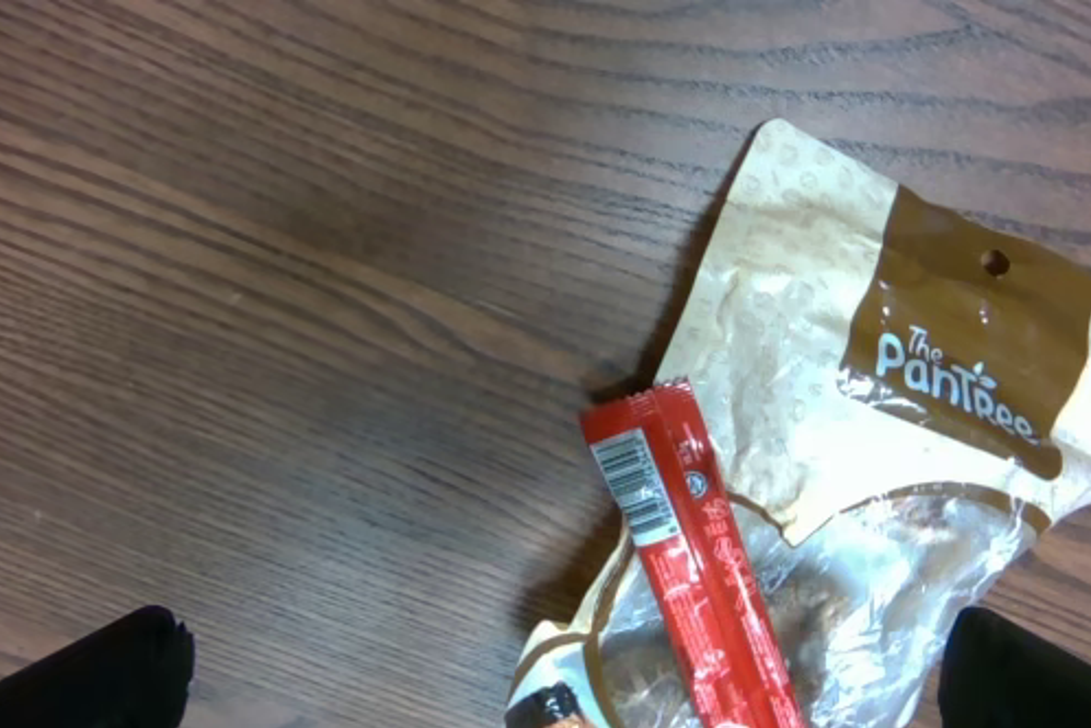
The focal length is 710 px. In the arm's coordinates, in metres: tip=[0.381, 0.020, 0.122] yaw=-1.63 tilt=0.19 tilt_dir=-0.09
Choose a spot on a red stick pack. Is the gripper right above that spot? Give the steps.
Red stick pack: pixel (645, 430)
Where the gripper would land: (548, 398)
Gap right in the picture ~ 0.027 m
Gap up in the picture ~ -0.003 m
Picture right, in the arm's axes = (cos(yaw), sin(yaw)) = (cos(-1.63), sin(-1.63)) = (-0.059, -0.998)
Picture up, in the arm's axes = (-sin(yaw), cos(yaw)) = (0.998, -0.059)
Move = gap right * picture right + gap up * picture up = 0.027 * (-0.059, -0.998) + (-0.003) * (0.998, -0.059) = (-0.005, -0.027) m
New position = tip + move = (0.381, 0.020) + (-0.005, -0.027) = (0.376, -0.007) m
Length of the move = sqrt((-0.005)**2 + (-0.027)**2) = 0.027 m
Lined up (within 0.02 m)? 0.027 >= 0.02, so no
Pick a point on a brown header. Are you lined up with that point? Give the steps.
Brown header: pixel (971, 321)
Where the gripper would land: (548, 398)
Gap right in the picture ~ 0.115 m
Gap up in the picture ~ 0.029 m
Picture right, in the arm's axes = (cos(yaw), sin(yaw)) = (cos(-1.63), sin(-1.63)) = (-0.059, -0.998)
Picture up, in the arm's axes = (-sin(yaw), cos(yaw)) = (0.998, -0.059)
Move = gap right * picture right + gap up * picture up = 0.115 * (-0.059, -0.998) + 0.029 * (0.998, -0.059) = (0.022, -0.116) m
New position = tip + move = (0.381, 0.020) + (0.022, -0.116) = (0.403, -0.096) m
Length of the move = sqrt(0.022**2 + (-0.116)**2) = 0.118 m
Lined up (within 0.02 m)? 0.118 >= 0.02, so no
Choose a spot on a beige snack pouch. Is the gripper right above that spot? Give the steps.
Beige snack pouch: pixel (940, 384)
Where the gripper would land: (548, 398)
Gap right in the picture ~ 0.106 m
Gap up in the picture ~ 0.012 m
Picture right, in the arm's axes = (cos(yaw), sin(yaw)) = (cos(-1.63), sin(-1.63)) = (-0.059, -0.998)
Picture up, in the arm's axes = (-sin(yaw), cos(yaw)) = (0.998, -0.059)
Move = gap right * picture right + gap up * picture up = 0.106 * (-0.059, -0.998) + 0.012 * (0.998, -0.059) = (0.006, -0.106) m
New position = tip + move = (0.381, 0.020) + (0.006, -0.106) = (0.387, -0.086) m
Length of the move = sqrt(0.006**2 + (-0.106)**2) = 0.106 m
Lined up (within 0.02 m)? 0.106 >= 0.02, so no
